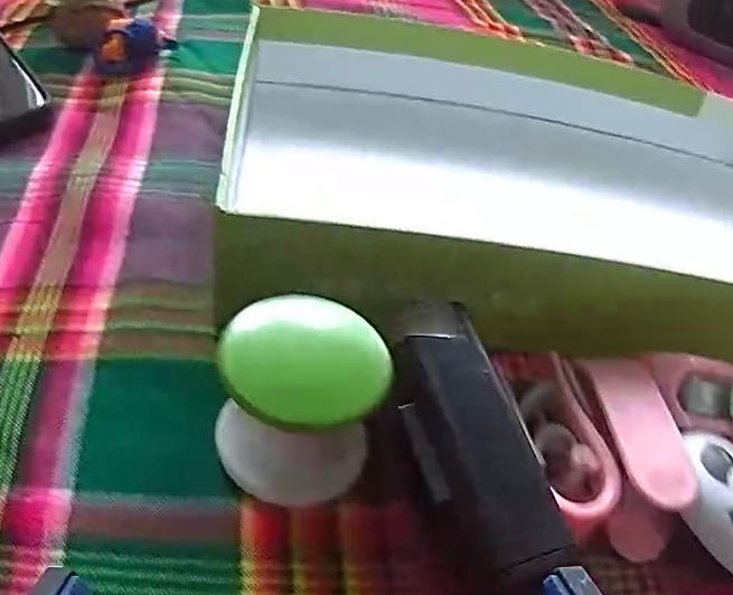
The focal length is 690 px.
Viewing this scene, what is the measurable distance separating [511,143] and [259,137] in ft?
0.332

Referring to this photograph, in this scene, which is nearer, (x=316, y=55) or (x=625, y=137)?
(x=316, y=55)

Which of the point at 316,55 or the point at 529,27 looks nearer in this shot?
the point at 316,55

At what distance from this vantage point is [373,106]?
0.275 metres

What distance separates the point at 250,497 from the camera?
0.141 metres

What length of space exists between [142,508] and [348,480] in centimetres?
4.5

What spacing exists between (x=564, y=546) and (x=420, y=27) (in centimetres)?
21.5

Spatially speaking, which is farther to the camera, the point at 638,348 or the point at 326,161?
the point at 326,161

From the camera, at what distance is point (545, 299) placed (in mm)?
171

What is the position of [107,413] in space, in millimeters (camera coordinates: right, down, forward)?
(-60, 26, 150)

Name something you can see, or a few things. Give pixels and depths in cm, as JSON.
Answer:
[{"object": "black bar", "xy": [481, 463], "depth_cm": 12.6}]

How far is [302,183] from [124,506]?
12.6 cm

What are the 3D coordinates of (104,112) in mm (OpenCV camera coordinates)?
(-100, -75, 249)

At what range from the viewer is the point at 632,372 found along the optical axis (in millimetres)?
160

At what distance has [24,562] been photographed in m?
0.119

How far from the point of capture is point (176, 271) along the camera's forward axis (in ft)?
0.613

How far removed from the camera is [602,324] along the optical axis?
0.178m

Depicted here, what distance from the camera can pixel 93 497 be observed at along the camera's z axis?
134mm
